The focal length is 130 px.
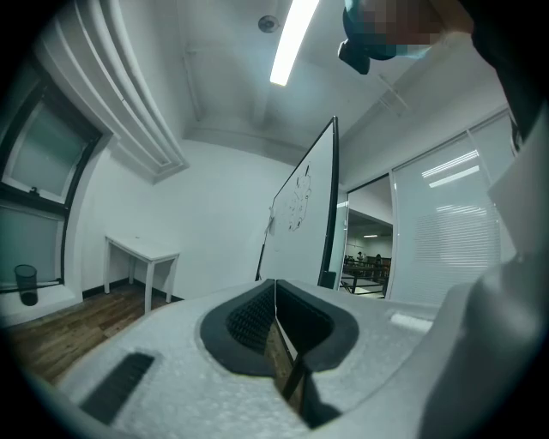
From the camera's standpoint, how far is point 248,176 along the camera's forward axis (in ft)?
6.316

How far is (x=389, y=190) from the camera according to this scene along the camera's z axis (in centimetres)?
171.8

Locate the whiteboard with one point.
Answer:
(301, 215)

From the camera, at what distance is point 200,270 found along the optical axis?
1564 millimetres

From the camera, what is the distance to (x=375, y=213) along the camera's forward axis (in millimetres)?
2228

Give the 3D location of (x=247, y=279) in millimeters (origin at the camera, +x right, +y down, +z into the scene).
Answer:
(-380, 866, 1682)

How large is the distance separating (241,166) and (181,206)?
1081 mm

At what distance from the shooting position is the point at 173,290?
1428 millimetres

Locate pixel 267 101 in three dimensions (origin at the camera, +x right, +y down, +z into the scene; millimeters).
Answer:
(-122, -1862, 1660)

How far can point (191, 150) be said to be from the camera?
5.878 ft

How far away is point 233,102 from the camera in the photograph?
1817 mm

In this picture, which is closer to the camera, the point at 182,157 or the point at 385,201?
the point at 182,157

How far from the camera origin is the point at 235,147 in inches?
80.14

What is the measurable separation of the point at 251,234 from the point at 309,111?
2326mm

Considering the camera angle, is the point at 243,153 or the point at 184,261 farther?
the point at 243,153

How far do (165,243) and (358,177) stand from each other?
10.791 feet

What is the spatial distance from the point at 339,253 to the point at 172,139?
9.434 feet
